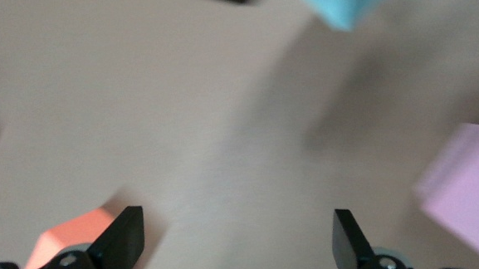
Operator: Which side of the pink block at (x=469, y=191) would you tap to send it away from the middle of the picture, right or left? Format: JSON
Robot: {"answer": "left"}
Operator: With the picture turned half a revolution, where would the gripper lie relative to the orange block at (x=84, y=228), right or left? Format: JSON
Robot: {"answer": "left"}
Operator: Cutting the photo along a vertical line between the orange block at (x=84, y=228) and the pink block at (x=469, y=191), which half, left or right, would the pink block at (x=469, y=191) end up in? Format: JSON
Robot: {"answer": "right"}
